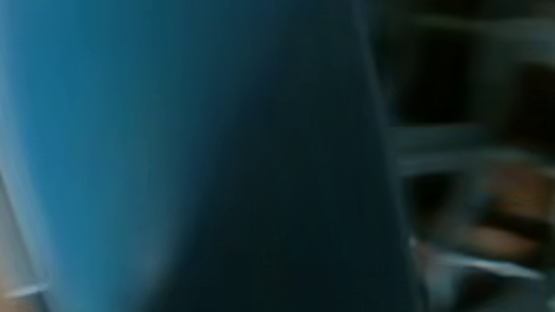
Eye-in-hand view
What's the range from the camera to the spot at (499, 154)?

Approximately 22.3 cm.

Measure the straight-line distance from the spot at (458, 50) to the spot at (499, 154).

Approximately 3.7 cm.

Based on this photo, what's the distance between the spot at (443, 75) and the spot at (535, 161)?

Approximately 4.2 cm.

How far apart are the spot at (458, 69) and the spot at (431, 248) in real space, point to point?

Approximately 6.2 cm.

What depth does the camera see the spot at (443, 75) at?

Approximately 23.3 cm.

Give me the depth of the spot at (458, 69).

Approximately 23.0 cm.

